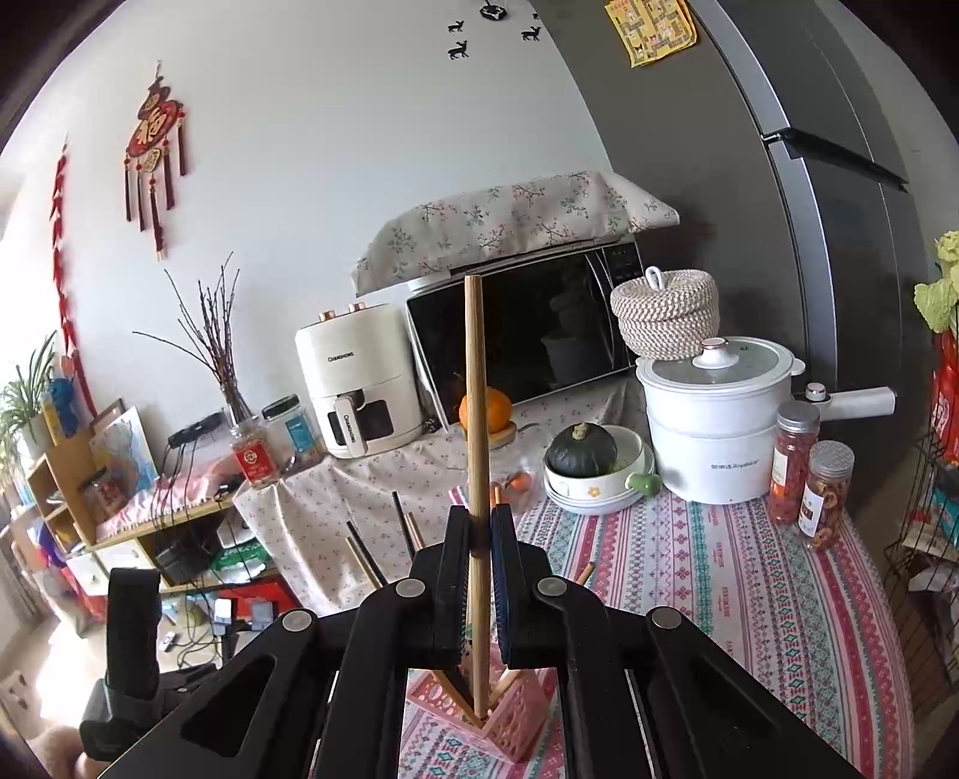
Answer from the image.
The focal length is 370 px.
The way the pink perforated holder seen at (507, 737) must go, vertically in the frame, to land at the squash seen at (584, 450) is up.
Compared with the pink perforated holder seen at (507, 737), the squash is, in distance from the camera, farther.
